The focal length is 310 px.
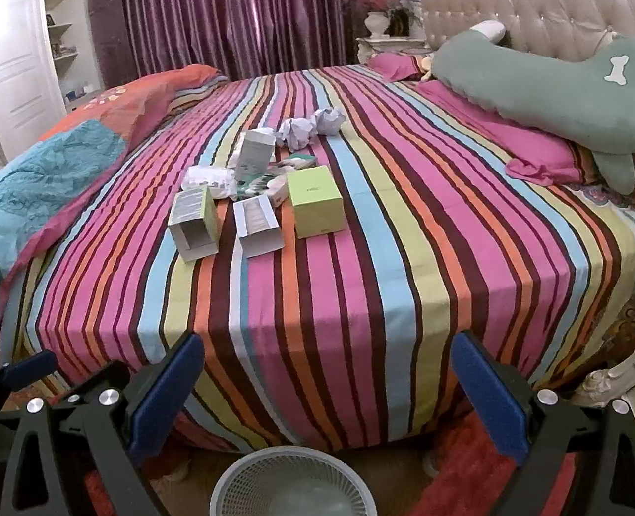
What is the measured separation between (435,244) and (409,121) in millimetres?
440

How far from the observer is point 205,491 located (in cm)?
52.1

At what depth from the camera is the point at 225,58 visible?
2363mm

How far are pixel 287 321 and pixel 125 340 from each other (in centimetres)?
20.0

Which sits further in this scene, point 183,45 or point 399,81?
point 183,45

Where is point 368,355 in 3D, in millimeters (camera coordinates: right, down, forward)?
(51, 100, 298)

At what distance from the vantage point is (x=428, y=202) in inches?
15.24

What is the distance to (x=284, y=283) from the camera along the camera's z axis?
1.028 feet

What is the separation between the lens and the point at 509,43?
0.718 metres

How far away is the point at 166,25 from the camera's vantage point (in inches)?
80.14

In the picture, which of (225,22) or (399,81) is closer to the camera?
(399,81)

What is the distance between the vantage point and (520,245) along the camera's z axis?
0.304m

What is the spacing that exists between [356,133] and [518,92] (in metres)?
0.360

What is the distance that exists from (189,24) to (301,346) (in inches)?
124.75

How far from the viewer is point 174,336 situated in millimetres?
293

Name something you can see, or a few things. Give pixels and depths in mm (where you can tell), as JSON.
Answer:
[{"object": "lime box", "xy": [315, 208], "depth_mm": 333}, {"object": "white mesh wastebasket", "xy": [293, 508]}, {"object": "red rug", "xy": [447, 493]}]

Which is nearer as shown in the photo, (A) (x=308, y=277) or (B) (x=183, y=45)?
(A) (x=308, y=277)

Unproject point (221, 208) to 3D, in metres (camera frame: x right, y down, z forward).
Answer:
(-0.143, -0.073, 0.435)
